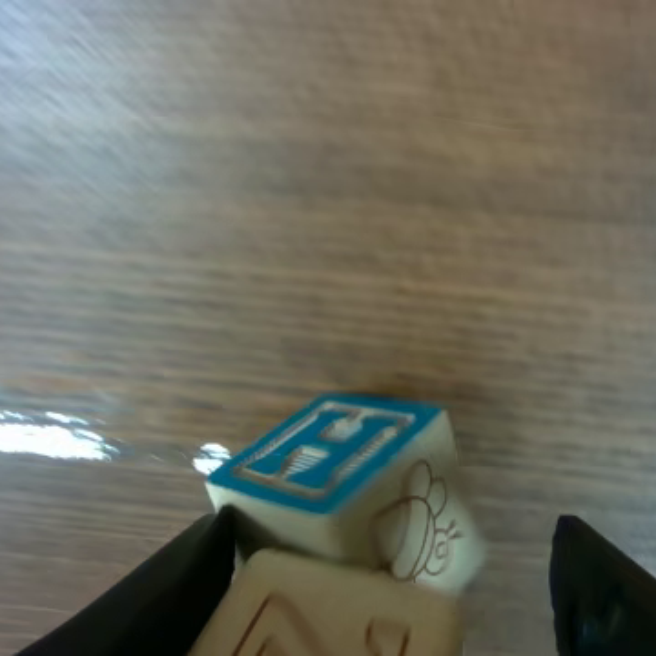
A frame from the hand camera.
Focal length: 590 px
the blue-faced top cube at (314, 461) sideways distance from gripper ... Left by 0.5 in
